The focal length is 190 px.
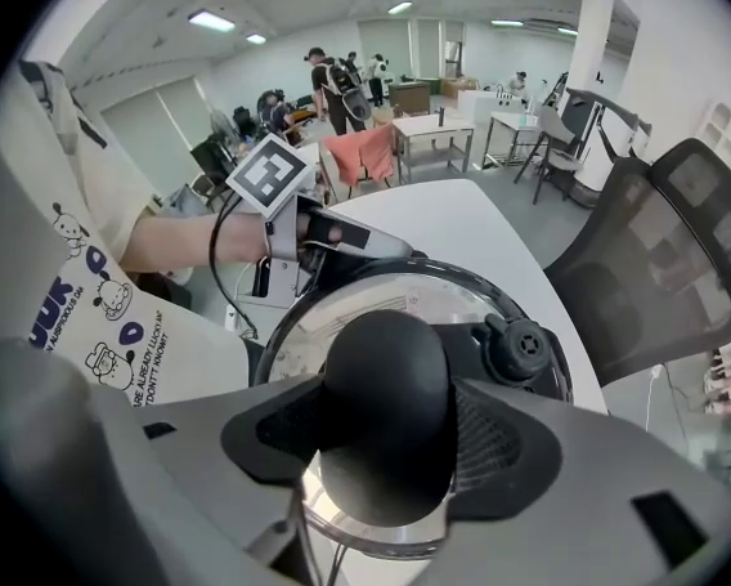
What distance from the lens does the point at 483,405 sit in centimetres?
6.9

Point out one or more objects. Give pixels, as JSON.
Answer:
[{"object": "shiny steel lid", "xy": [388, 293]}]

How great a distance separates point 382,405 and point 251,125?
18.617ft

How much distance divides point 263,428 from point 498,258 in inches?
18.77

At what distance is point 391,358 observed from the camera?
9.6 centimetres

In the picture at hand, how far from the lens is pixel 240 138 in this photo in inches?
134.64

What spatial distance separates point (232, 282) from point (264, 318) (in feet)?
2.514

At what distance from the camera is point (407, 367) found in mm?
93

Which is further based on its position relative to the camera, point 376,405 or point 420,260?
point 420,260

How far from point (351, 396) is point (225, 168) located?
4.675 metres

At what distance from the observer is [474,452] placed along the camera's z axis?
0.231 feet

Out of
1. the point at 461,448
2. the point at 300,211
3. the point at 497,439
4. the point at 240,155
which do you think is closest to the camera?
the point at 497,439

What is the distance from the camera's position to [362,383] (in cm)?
9.5

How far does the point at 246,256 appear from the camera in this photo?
0.181 meters

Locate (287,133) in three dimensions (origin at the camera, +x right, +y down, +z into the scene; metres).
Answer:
(-1.278, -2.434, 2.422)

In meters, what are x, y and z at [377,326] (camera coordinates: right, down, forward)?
(0.006, 0.018, 0.104)

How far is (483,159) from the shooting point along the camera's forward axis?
76.07 inches

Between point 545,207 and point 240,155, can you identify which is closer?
point 545,207
